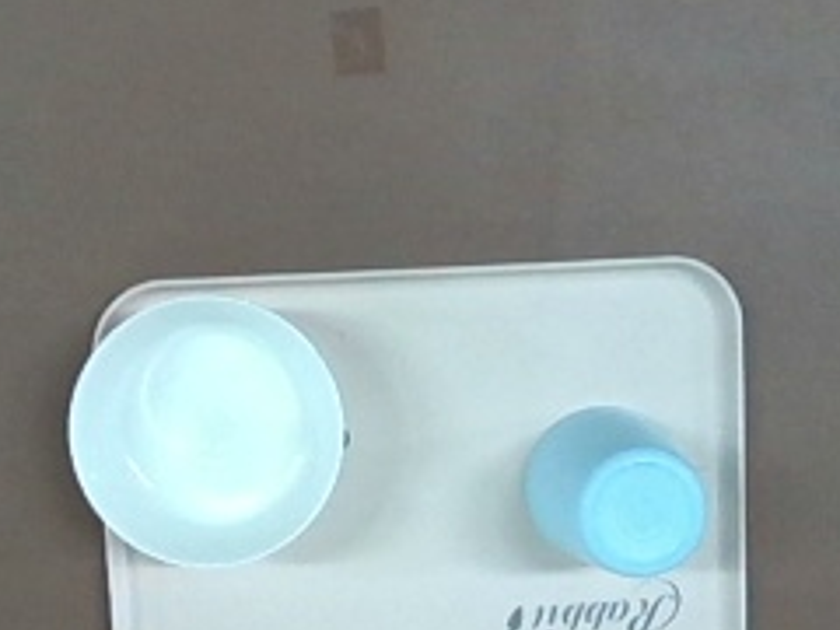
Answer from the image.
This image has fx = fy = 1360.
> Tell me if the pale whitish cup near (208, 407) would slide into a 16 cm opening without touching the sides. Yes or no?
Yes
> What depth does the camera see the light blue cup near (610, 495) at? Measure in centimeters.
The depth is 56.8 cm.
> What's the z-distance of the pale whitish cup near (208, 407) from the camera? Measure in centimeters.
62.6 cm.
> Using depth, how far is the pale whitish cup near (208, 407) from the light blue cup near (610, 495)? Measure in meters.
Roughly 0.188 m.
